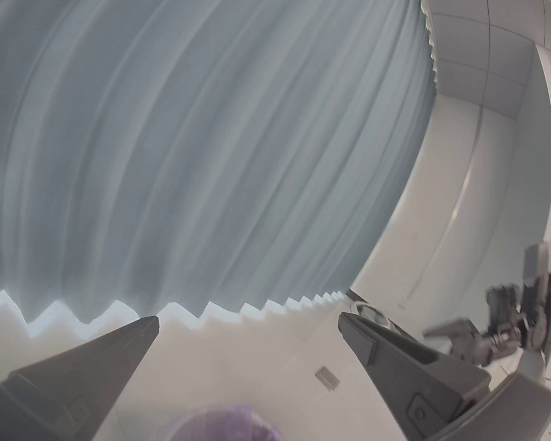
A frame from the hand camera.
Tell me the distance between the camera and the spot at x=290, y=240. Use millimetres. Leave out the unit.
862
Please tell me the depth of the spot at x=242, y=309 as seen from the camera. Use millimetres. Leave out the unit.
932
From this vantage point, how far off is the spot at x=149, y=286 in millimetres? Leave out the unit.
486
